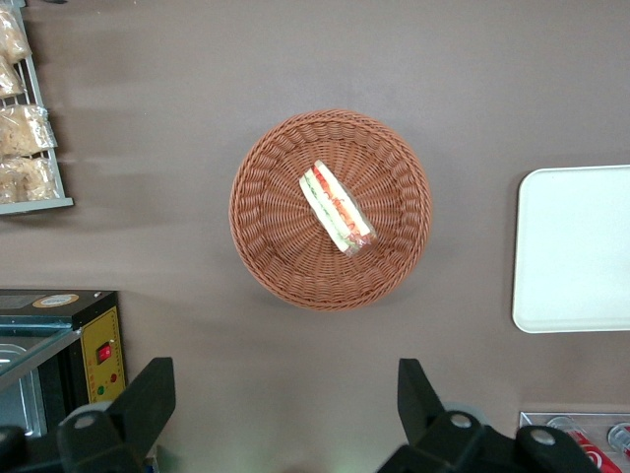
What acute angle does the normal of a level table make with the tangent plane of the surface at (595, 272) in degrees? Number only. 90
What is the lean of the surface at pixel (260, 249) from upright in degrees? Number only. 37
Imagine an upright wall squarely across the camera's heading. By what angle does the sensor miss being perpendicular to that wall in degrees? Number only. 10
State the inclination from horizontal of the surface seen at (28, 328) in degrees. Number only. 34
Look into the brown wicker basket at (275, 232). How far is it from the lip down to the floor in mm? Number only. 47
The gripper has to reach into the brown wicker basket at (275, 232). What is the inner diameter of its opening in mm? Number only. 276
